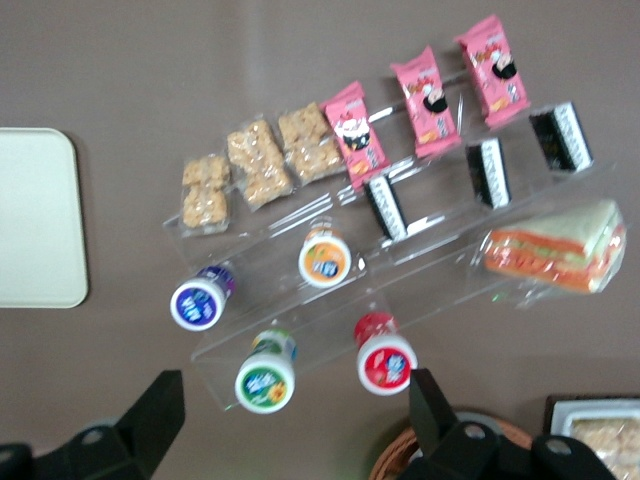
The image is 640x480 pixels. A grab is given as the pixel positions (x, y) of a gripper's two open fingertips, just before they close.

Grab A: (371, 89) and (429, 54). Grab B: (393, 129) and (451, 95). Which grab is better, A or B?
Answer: B

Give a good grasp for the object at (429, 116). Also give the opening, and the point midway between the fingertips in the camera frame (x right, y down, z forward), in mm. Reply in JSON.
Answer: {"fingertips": [[393, 129], [449, 91]], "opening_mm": 88, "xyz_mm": [129, -173, 512]}

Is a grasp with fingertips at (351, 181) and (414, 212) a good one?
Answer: Yes

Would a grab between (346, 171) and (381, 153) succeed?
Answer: No

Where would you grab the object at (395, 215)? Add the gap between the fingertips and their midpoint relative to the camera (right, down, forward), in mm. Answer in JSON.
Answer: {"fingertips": [[363, 215], [403, 197]], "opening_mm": 51, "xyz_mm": [70, -40, 453]}

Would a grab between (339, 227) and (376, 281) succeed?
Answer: No

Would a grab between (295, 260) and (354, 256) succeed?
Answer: Yes

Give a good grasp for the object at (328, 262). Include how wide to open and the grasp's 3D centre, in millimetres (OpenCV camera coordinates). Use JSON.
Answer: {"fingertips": [[291, 256], [357, 256]], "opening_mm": 74, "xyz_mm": [0, 18, 438]}

